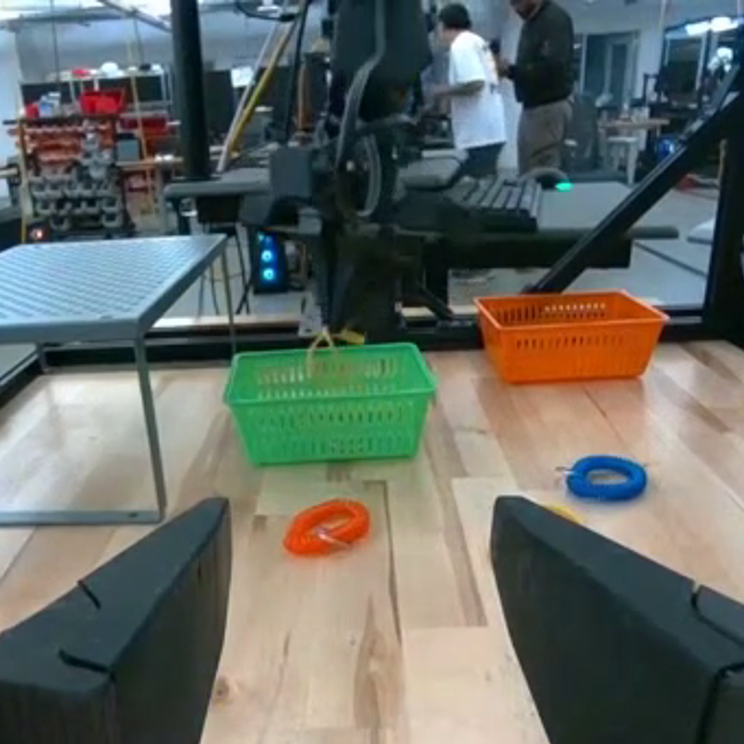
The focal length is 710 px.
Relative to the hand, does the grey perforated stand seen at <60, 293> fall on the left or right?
left

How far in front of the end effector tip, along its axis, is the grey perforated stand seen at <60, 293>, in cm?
37.7

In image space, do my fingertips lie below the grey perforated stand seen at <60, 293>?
yes

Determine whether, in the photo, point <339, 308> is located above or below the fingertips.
above

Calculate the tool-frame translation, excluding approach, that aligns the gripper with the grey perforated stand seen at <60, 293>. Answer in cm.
left 17.5 and down 4.0

